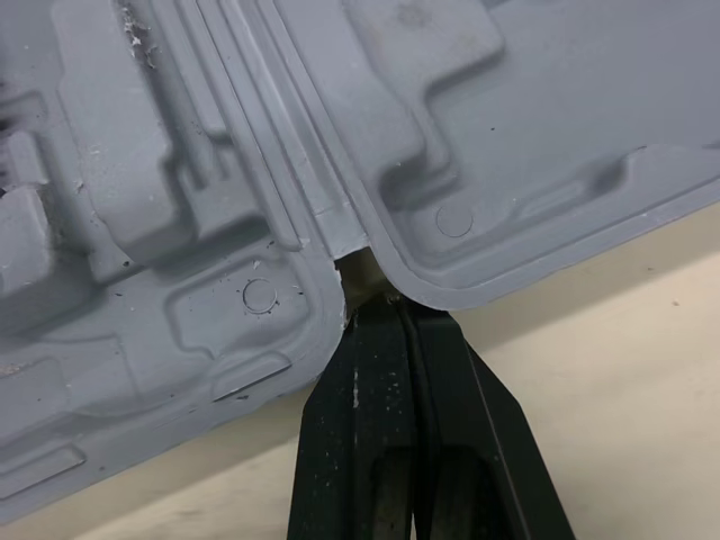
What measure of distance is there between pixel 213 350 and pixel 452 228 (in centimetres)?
5.9

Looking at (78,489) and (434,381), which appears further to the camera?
(78,489)

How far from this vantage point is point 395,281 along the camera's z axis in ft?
0.265

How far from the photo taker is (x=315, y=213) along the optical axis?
85 mm

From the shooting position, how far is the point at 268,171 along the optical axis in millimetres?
88

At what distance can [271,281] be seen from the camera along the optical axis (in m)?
0.097

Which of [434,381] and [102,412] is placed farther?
[102,412]

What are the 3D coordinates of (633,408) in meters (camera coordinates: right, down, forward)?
(0.064, 0.032, 0.101)

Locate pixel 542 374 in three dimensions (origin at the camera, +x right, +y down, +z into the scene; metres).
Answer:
(0.043, 0.024, 0.102)

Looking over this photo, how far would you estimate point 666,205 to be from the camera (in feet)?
0.261

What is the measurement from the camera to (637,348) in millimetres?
103

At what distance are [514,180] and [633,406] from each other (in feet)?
0.196

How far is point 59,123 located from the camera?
10.3cm

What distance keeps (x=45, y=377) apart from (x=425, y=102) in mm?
106

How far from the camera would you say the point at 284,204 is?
86 millimetres

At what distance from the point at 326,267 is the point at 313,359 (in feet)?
0.057

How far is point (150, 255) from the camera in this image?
0.306 ft

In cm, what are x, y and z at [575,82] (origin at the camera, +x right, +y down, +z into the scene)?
(5.0, -4.4, 10.0)

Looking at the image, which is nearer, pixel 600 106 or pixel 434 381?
pixel 434 381

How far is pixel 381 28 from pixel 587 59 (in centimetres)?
4.9
